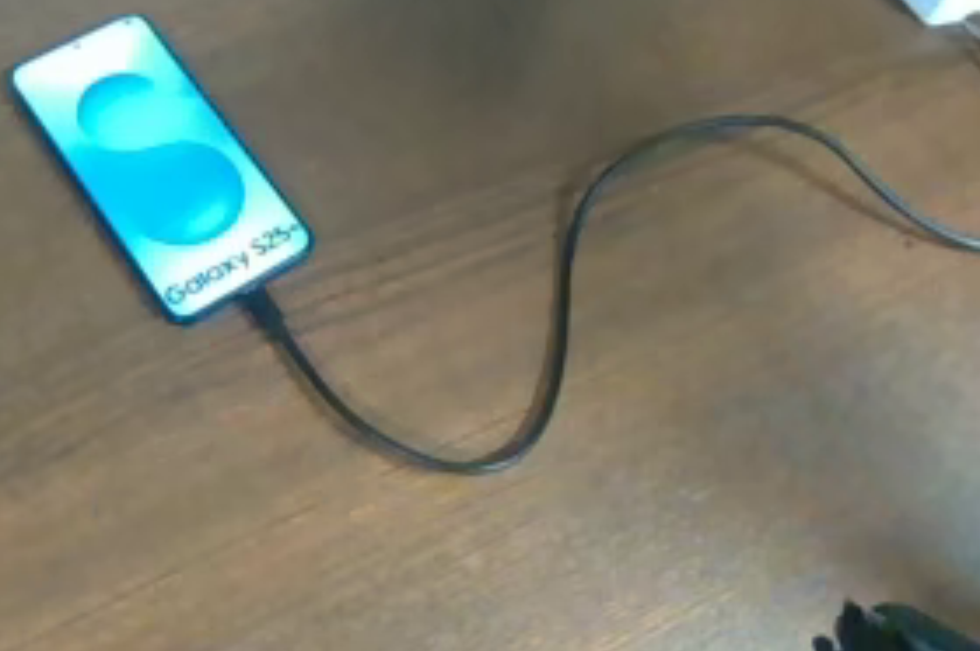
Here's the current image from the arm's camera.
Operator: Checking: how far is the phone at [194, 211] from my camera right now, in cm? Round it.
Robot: 52 cm
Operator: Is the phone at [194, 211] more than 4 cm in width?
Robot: Yes
